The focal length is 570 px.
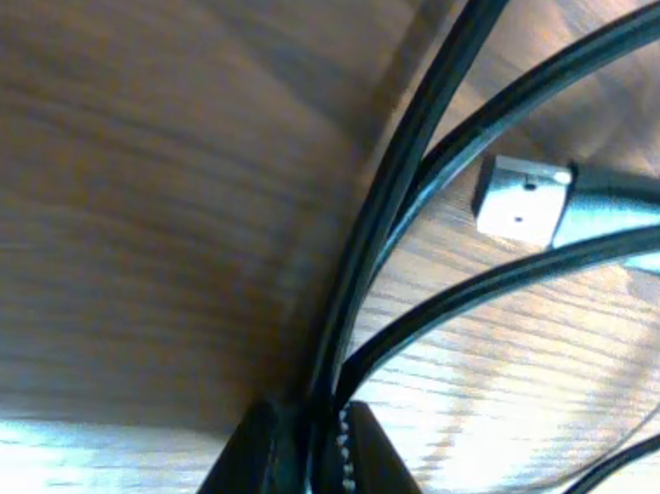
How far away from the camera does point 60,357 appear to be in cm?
7.1

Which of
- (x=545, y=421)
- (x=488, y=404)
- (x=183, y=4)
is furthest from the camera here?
(x=545, y=421)

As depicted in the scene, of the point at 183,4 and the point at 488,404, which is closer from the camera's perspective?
the point at 183,4

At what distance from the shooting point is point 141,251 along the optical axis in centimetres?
7.0

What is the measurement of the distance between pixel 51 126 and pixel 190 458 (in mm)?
59

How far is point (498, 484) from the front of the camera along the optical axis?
0.16 meters

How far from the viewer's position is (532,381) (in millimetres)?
139

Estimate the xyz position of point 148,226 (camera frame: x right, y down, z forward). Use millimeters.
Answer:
(-22, -2, 69)

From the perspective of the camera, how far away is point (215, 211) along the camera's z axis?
2.84 inches

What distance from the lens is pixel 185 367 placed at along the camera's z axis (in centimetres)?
8.2

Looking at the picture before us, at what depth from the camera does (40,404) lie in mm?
73

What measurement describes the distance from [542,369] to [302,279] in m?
0.08

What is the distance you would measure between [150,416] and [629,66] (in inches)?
3.92

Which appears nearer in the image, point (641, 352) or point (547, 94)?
point (547, 94)

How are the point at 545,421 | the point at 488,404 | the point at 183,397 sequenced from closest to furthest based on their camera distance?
the point at 183,397, the point at 488,404, the point at 545,421

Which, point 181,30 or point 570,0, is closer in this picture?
point 181,30

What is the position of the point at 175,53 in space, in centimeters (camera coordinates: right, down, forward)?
(-1.7, -2.1, 6.0)

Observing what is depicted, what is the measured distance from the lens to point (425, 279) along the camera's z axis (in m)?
0.10

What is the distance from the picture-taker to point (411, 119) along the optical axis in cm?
8.0

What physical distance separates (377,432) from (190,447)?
31 millimetres

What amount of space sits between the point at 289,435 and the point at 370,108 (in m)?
0.06

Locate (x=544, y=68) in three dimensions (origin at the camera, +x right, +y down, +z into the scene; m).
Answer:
(0.033, -0.028, 0.088)

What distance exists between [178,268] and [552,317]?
0.09 meters
